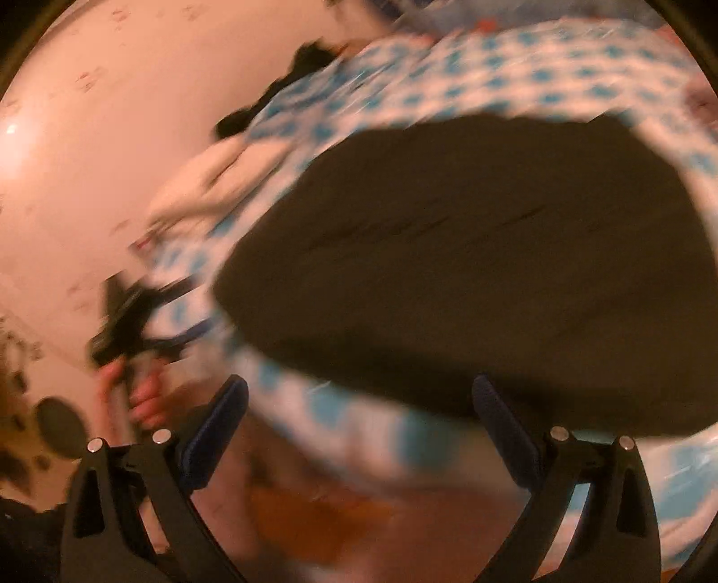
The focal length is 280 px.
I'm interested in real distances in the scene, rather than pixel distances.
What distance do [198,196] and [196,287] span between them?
0.193m

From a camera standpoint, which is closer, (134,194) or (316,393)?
(316,393)

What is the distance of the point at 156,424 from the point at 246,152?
653 millimetres

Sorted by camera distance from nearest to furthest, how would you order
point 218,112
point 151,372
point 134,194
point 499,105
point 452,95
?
1. point 151,372
2. point 499,105
3. point 452,95
4. point 134,194
5. point 218,112

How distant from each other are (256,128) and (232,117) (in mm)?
120

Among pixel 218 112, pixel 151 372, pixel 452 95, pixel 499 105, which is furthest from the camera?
pixel 218 112

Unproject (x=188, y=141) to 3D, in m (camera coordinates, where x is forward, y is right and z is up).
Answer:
(0.681, -0.576, 0.537)

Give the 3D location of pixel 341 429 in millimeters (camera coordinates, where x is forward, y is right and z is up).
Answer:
(248, -17, -125)

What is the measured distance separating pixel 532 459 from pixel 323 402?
0.771 feet

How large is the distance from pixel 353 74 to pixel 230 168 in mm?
468

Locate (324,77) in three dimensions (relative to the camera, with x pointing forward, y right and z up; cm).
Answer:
(61.7, -10.3, 66.3)

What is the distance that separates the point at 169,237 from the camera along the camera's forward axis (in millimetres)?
578

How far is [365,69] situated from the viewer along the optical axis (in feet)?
2.008

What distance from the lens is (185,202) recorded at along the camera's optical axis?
0.486 meters

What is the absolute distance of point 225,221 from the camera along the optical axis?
0.565m

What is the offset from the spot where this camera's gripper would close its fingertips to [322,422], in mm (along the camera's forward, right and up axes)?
(135, -39, -89)

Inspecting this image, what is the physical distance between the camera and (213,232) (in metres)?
0.556

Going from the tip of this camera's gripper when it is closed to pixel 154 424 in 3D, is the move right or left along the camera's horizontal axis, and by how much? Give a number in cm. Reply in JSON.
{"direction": "left", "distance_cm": 22.5}

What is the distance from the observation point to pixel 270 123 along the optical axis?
661 millimetres

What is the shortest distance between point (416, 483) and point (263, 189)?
2.119 ft

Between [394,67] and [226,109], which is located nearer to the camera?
[394,67]

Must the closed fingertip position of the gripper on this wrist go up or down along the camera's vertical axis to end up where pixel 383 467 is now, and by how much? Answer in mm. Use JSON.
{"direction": "down", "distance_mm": 110}

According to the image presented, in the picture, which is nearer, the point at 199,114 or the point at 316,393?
the point at 316,393

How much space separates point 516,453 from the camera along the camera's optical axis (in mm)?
70

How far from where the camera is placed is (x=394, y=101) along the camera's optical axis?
579 mm

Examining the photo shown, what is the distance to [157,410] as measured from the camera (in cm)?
23.1

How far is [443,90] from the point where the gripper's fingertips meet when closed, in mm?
705
